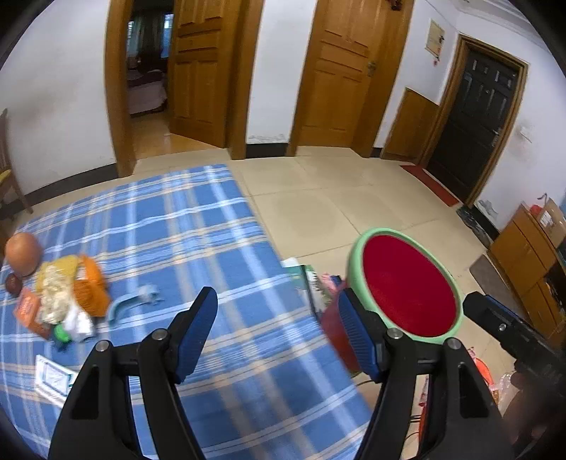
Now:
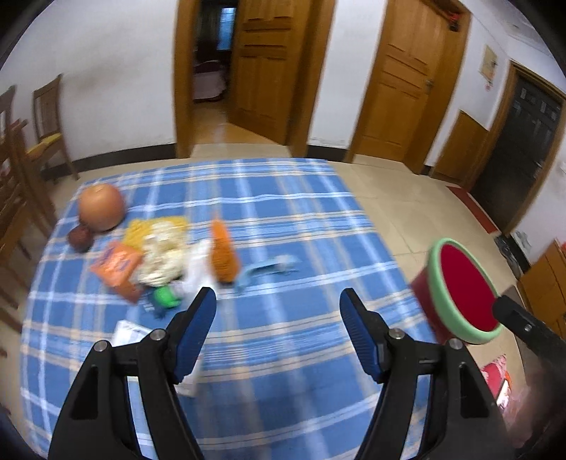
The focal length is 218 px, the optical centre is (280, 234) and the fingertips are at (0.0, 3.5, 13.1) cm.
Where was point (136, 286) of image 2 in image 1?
[42, 325]
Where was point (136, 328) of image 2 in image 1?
[46, 360]
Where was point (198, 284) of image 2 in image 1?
[76, 322]
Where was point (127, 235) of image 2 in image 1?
[39, 278]
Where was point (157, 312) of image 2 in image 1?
[58, 347]
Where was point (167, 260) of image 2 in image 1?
[54, 301]
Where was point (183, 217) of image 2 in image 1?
[78, 254]
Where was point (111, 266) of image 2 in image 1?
[23, 310]
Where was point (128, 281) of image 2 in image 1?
[35, 321]
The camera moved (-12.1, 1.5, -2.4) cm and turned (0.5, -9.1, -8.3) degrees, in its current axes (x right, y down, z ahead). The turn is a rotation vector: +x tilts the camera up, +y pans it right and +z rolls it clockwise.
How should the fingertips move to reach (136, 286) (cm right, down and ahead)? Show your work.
Match in image 1: (42, 325)
Lens distortion: too large to triangulate
Estimated depth ≈ 18.1 cm
Right of the camera ≈ -14.6 cm
Down from the camera ≈ 5.2 cm
From the fingertips = (right, down, depth) - fingertips = (-14.6, 5.2, 18.1) - (0.0, 3.5, 13.1) = (-14.6, 1.7, 5.0) cm
Between the fingers? no
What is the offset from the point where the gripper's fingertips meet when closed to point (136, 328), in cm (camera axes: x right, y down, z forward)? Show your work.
Match in image 1: (46, 360)
Lens distortion: too large to triangulate
Estimated depth ≈ 15.4 cm
Right of the camera ≈ -13.2 cm
Down from the camera ≈ 8.6 cm
From the fingertips = (right, down, depth) - fingertips = (-13.2, 8.6, 15.4) - (0.0, 3.5, 13.1) = (-13.2, 5.1, 2.3) cm
Between the fingers? no
